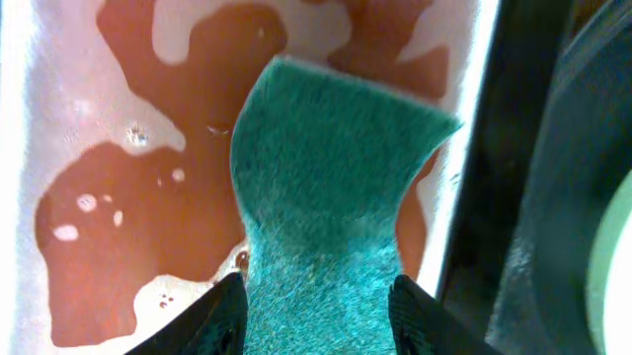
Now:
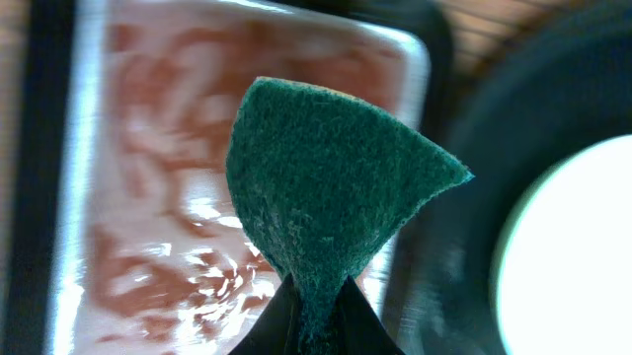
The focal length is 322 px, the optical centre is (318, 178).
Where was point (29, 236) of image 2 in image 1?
out of view
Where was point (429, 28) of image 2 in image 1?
out of view
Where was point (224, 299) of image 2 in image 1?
hidden
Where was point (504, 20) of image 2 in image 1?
out of view
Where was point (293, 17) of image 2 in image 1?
out of view
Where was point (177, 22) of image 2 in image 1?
out of view
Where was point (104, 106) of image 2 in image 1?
[37, 51]
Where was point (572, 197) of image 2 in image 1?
out of view
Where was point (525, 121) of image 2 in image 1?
out of view
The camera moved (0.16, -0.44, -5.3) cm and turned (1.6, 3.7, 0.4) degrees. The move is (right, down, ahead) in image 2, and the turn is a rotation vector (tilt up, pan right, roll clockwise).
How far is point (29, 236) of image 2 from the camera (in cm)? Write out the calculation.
Match in image 1: out of view, so can't triangulate
Depth by eye ≈ 15.4 cm
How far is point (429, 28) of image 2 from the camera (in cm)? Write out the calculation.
Match in image 1: out of view, so can't triangulate
Depth by eye ≈ 18.1 cm
